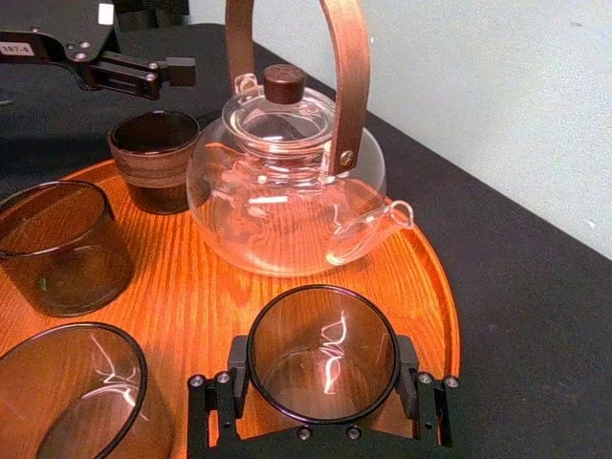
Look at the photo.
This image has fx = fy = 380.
Of the surface at (346, 137) and the surface at (373, 115), the more distant from the viewpoint is the surface at (373, 115).
Of the surface at (258, 21) and the surface at (154, 186), the more distant from the viewpoint is the surface at (258, 21).
Of the surface at (220, 39) and the surface at (565, 163), the more distant from the viewpoint is the surface at (220, 39).
The distance from the surface at (77, 359) to the surface at (220, 39) is 24.5 inches.
The distance from the camera to the surface at (77, 359) comes out to 7.1 inches.
The actual distance between the surface at (154, 186) and the surface at (258, 21) is close to 18.9 inches.
